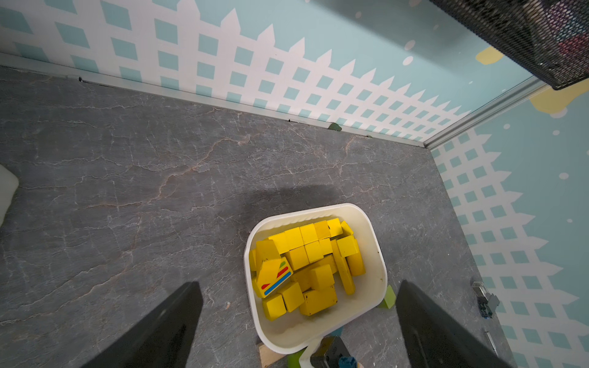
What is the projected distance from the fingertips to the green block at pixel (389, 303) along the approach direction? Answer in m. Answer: Along the tool axis, the green block at pixel (389, 303) sits beyond the tool tip by 0.183 m.
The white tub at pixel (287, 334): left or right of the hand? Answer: For alignment with the white tub at pixel (287, 334), the direction of travel is left.
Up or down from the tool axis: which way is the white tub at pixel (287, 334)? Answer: In the end effector's frame, pointing straight at the white tub at pixel (287, 334) requires the gripper to move down.
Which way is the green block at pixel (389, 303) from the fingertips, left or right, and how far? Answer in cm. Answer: Compared with the fingertips, the green block at pixel (389, 303) sits off to the side by 17.4 cm right.
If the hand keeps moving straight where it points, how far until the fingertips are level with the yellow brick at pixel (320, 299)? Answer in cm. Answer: The approach-axis offset between the TCP and the yellow brick at pixel (320, 299) is 14.9 cm.
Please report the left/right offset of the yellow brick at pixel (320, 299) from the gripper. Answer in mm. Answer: The side-to-side move that centers the gripper on the yellow brick at pixel (320, 299) is 37 mm right.
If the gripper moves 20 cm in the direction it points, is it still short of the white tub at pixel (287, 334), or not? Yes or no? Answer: no
